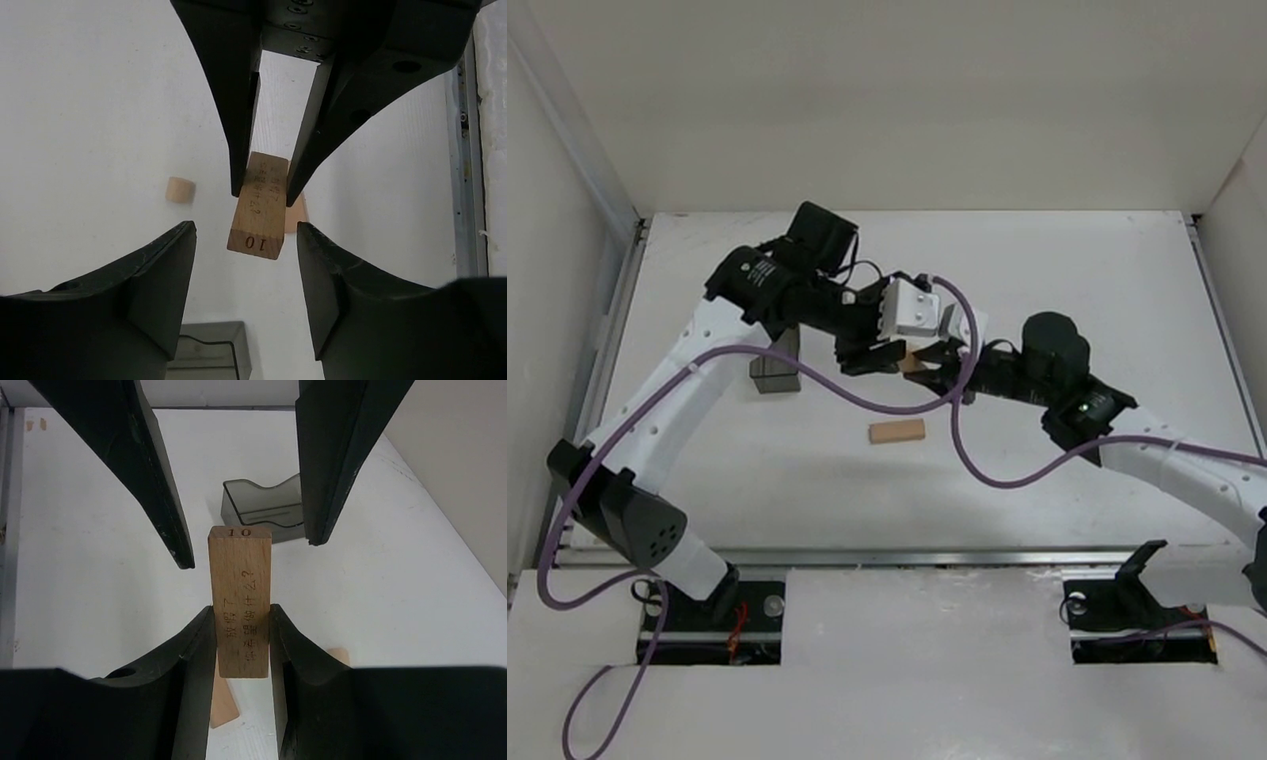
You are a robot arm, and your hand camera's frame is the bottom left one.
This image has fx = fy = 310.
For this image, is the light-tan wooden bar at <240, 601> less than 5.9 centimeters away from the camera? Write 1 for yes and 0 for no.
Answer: 0
